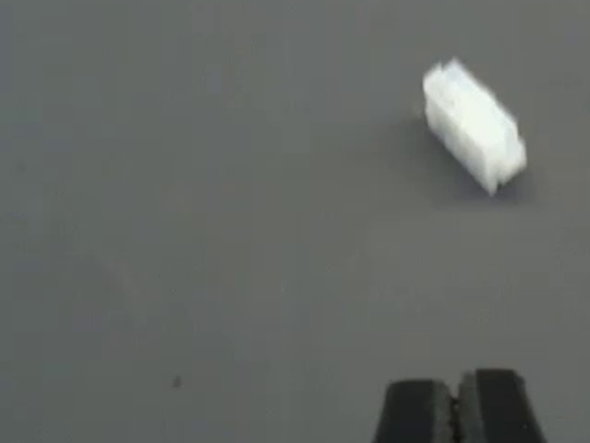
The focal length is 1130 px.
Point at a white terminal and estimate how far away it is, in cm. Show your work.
Location: (471, 127)
Edge pixels: (427, 71), (516, 175)
Apparent size = √((516 − 427)² + (175 − 71)²) = 137 px
Physical size ≈ 3.4 cm
Distance from the camera = focal length × physical size / apparent size = 1130 × 3.4 / 137 = 28.0 cm
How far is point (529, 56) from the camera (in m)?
0.287
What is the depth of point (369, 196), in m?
0.279
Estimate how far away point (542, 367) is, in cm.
25.6
